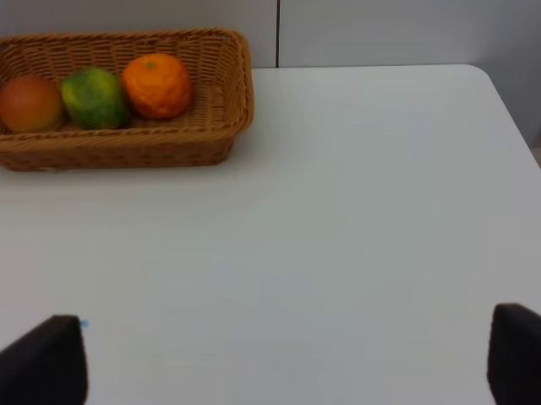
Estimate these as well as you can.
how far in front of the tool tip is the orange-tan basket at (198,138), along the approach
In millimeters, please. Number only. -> 364
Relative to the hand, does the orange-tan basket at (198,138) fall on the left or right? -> left
